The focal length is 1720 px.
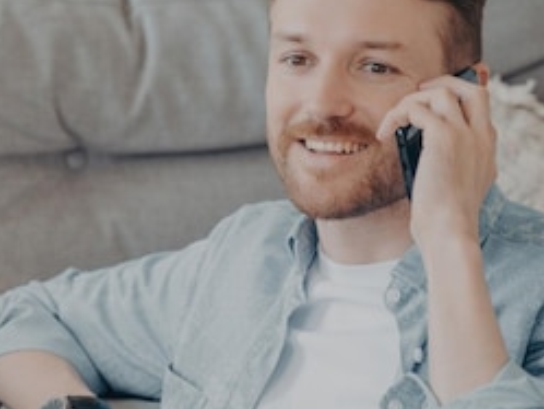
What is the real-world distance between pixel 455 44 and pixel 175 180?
0.88 m

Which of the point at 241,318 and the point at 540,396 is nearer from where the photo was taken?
the point at 540,396

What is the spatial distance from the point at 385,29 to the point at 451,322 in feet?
0.93

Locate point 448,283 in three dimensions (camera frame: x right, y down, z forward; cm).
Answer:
(14, 6, 135)

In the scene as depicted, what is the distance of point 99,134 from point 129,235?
0.47 ft

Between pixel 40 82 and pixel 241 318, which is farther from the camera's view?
pixel 40 82

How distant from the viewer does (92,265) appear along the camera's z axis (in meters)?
2.30

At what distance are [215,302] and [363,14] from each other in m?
0.36

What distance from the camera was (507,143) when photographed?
2.27 meters

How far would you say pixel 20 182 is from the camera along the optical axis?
90.5 inches

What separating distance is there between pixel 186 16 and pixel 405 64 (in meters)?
0.95

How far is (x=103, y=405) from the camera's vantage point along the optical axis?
1.71m

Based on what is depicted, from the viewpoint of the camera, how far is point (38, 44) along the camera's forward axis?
2.31 meters

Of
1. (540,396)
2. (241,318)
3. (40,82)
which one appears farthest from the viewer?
(40,82)

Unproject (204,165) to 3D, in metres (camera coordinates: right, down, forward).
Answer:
(-0.09, -0.05, 2.37)

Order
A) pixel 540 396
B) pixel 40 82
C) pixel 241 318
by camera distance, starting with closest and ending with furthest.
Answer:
pixel 540 396 → pixel 241 318 → pixel 40 82

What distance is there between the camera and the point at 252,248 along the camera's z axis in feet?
5.59

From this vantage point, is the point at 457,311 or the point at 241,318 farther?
the point at 241,318

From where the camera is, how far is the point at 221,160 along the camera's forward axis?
2.37 metres

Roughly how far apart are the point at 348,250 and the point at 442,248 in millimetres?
213

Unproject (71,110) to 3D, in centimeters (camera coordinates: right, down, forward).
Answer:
(-27, -13, 230)

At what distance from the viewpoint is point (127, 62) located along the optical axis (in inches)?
92.3

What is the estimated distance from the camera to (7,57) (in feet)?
7.49
